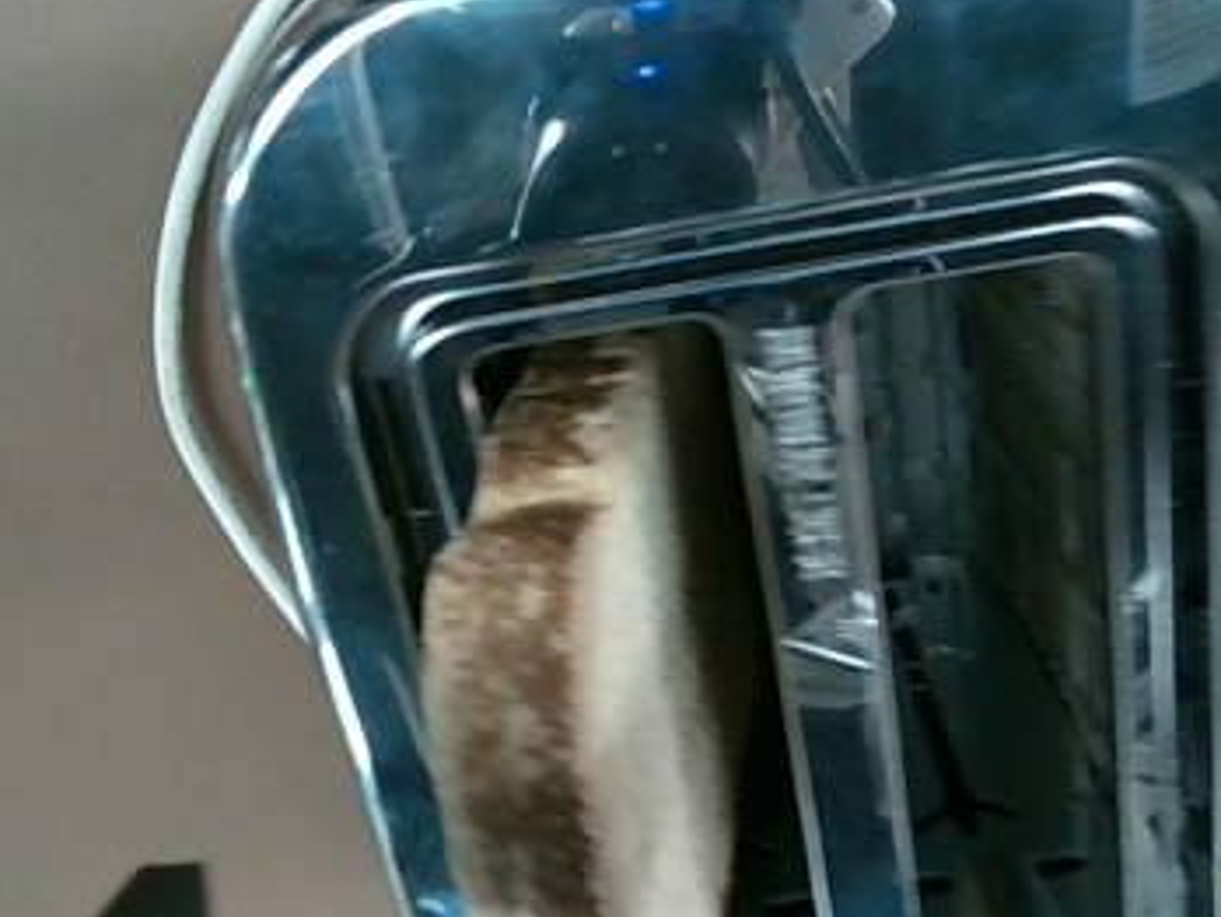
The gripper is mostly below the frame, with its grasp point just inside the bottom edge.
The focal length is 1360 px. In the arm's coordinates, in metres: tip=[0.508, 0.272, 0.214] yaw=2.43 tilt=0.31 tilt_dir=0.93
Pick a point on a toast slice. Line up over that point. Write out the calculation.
Toast slice: at (586, 722)
Going straight down, the gripper lands at: (593, 894)
Offset right in the picture ≈ 0.000 m
Offset up in the picture ≈ 0.020 m
Picture right, in the arm's axes = (cos(yaw), sin(yaw)) = (cos(2.43), sin(2.43)) = (-0.757, 0.653)
Picture up, in the arm's axes = (-sin(yaw), cos(yaw)) = (-0.653, -0.757)
Move = offset right × picture right + offset up × picture up = 0.000 × (-0.757, 0.653) + 0.020 × (-0.653, -0.757) = (-0.013, -0.015) m
Goal = tip + move = (0.508, 0.272) + (-0.013, -0.015) = (0.495, 0.257) m
Length of the move = √((-0.013)² + (-0.015)²) = 0.01985 m
Already lined up (within 0.02 m)? 0.01985 < 0.02, so yes
